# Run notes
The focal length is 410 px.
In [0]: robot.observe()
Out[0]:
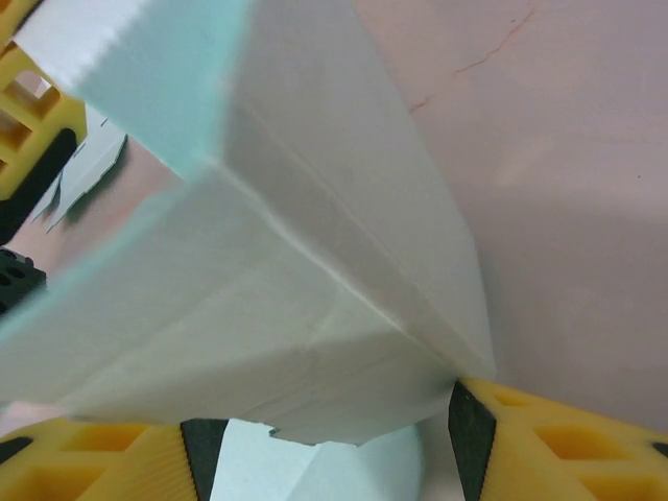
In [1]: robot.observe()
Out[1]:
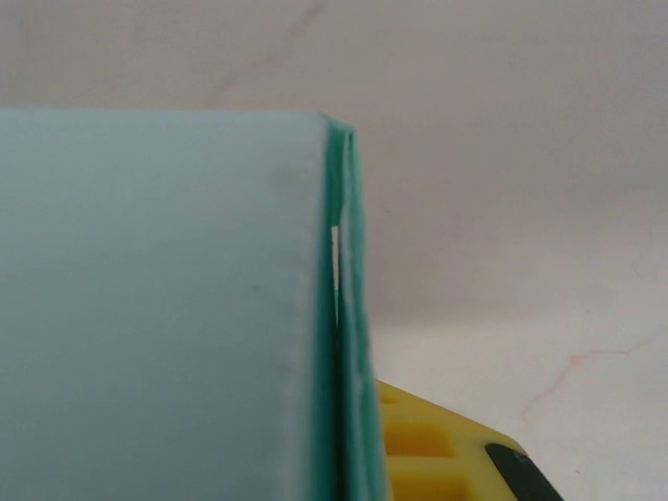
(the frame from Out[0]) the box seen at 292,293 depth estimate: 57mm
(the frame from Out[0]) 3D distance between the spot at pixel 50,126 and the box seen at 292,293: 100mm
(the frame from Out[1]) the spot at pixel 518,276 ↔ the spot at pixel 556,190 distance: 37mm
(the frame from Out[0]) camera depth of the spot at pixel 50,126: 112mm
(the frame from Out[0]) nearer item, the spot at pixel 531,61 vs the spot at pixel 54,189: the spot at pixel 531,61
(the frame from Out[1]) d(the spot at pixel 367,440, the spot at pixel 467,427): 17mm
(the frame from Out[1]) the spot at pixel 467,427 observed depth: 68mm
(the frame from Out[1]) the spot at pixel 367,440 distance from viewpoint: 65mm
